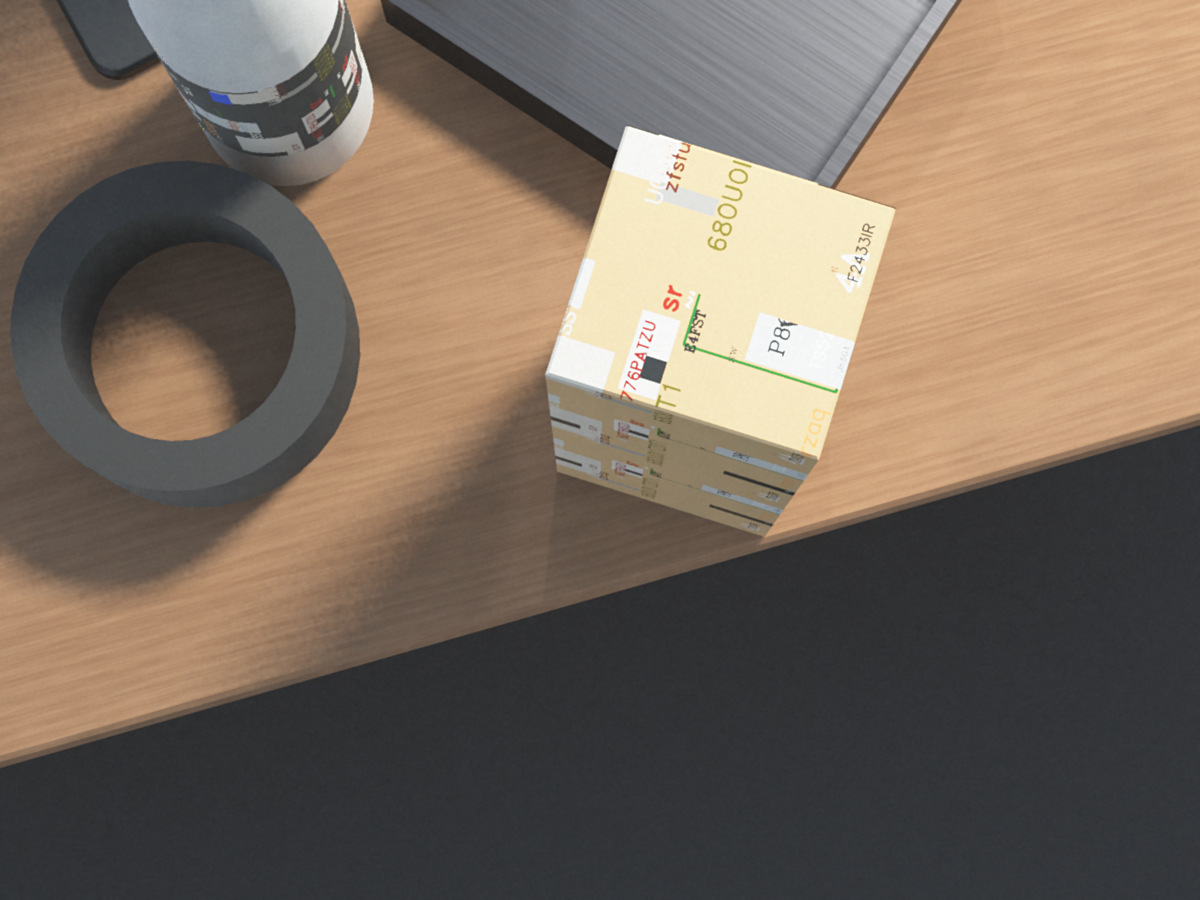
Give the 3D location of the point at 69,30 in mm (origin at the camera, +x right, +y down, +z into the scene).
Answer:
(-185, -146, 844)

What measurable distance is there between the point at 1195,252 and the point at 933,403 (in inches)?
4.15

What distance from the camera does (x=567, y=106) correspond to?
2.653ft

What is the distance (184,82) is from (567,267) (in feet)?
0.528

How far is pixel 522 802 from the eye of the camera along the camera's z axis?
64.17 inches

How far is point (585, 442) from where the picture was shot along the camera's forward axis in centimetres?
72.8

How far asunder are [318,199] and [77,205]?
0.088 m

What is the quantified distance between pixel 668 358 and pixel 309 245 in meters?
0.200

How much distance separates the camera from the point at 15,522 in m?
0.821

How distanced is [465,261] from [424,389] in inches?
1.84

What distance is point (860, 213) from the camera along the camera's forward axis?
2.068 feet

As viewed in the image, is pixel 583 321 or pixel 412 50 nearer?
pixel 583 321

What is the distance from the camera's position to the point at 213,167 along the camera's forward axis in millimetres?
788

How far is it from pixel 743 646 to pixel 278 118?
3.088 feet

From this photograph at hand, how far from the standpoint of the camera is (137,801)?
5.346 feet

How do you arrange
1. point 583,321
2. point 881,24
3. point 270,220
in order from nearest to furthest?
point 583,321, point 270,220, point 881,24

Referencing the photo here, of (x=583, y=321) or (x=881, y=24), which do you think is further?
(x=881, y=24)

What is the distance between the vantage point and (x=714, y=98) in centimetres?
83.8

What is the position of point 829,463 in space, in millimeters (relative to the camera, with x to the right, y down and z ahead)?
(78, 5, 824)

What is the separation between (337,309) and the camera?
0.782 metres

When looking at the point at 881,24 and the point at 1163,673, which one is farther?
the point at 1163,673

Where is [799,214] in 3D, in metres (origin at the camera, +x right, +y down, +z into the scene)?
(0.052, -0.061, 0.630)

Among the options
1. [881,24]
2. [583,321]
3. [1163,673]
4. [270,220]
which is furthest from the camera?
[1163,673]
